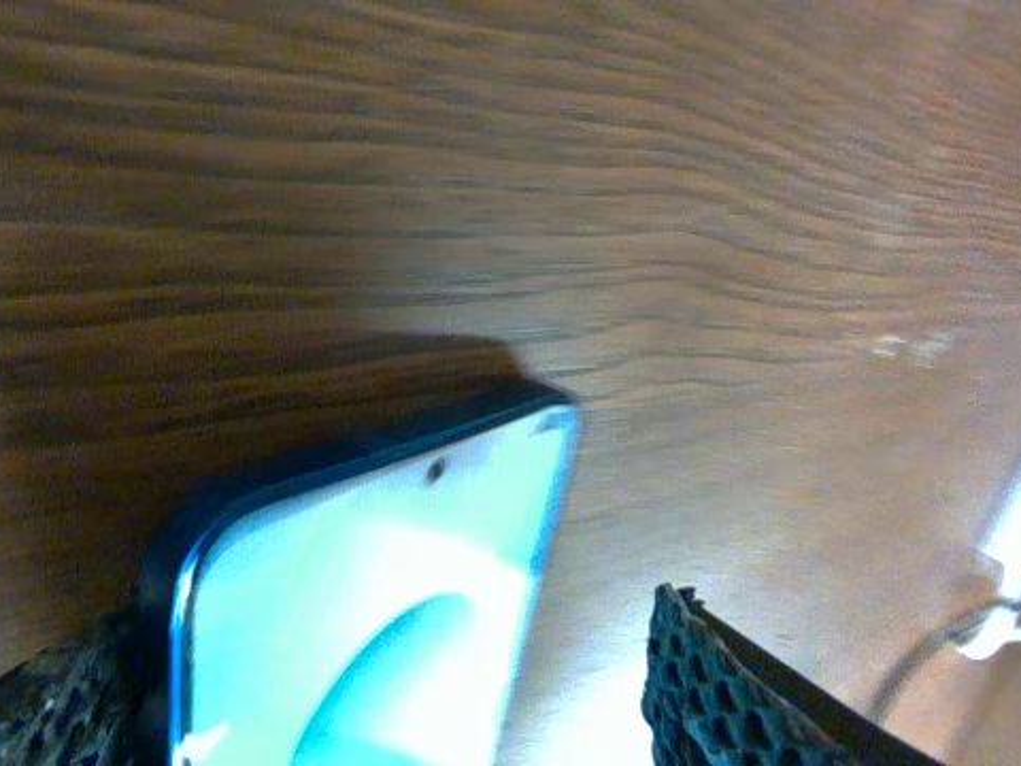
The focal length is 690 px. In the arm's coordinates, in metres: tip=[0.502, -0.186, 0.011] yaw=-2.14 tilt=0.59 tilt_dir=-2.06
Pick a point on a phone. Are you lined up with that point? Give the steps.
Phone: pixel (341, 581)
Where the gripper would land: (400, 610)
Error right in the image ~ -0.010 m
Error up in the image ~ 0.009 m
Image right, in the arm's axes = (cos(yaw), sin(yaw)) = (cos(-2.14), sin(-2.14)) = (-0.539, -0.842)
Image up, in the arm's axes = (-sin(yaw), cos(yaw)) = (0.842, -0.539)
Move = error right * image right + error up * image up = -0.010 * (-0.539, -0.842) + 0.009 * (0.842, -0.539) = (0.013, 0.004) m
Target = tip + move = (0.502, -0.186) + (0.013, 0.004) = (0.515, -0.182) m
Length of the move = sqrt(0.013**2 + 0.004**2) = 0.014 m
Lined up (within 0.02 m)? 0.014 < 0.02, so yes
